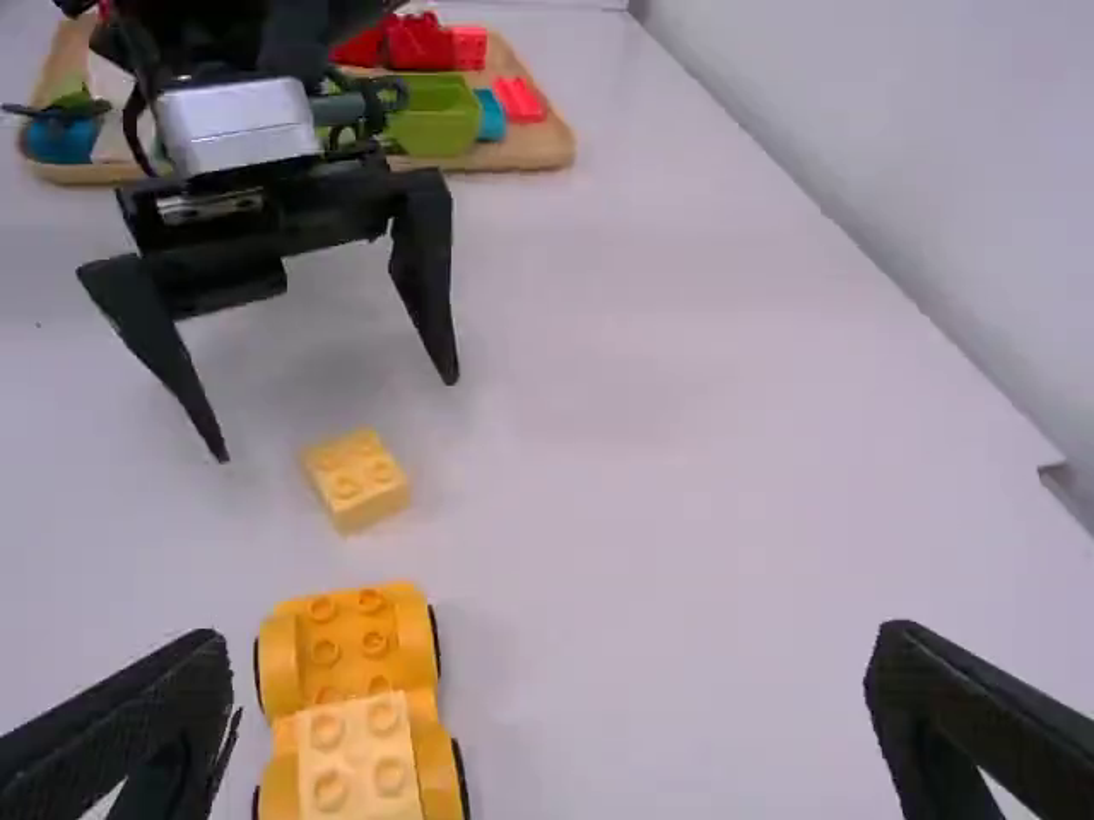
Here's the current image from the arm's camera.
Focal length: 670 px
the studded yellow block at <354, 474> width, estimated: 3.3 centimetres
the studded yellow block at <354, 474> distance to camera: 27.8 centimetres
